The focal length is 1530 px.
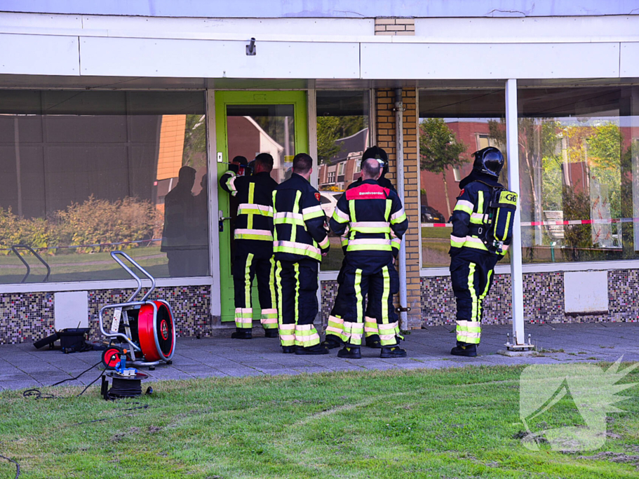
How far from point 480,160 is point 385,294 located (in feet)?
5.45

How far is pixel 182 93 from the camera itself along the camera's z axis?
18689 millimetres

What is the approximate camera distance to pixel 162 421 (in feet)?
33.4

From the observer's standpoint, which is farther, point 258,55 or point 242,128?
point 242,128

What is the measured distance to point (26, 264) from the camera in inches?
700

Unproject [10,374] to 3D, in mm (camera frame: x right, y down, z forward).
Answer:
(-2700, 1175, 13370)

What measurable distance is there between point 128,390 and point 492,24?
9.14 m

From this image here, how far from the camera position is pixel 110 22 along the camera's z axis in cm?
1732

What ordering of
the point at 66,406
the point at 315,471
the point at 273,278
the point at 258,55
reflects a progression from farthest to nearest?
the point at 273,278
the point at 258,55
the point at 66,406
the point at 315,471

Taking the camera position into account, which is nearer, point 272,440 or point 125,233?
point 272,440

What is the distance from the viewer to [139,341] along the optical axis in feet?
44.2

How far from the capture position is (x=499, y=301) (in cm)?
1972

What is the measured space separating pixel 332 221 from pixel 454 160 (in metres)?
5.53

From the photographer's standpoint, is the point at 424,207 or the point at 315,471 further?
the point at 424,207

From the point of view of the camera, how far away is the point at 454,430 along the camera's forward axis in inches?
381

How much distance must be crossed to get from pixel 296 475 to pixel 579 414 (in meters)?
2.94

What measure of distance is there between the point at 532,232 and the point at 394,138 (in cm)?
267

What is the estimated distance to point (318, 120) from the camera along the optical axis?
19172 millimetres

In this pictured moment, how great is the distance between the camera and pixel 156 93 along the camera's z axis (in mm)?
18596

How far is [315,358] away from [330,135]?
4.94 metres

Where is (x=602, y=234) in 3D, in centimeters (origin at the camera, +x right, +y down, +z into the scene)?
(385, -7, 2079)

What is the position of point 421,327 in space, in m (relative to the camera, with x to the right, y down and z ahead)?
(1.29, 1.10, 19.25)

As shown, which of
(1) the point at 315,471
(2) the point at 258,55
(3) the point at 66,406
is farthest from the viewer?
(2) the point at 258,55
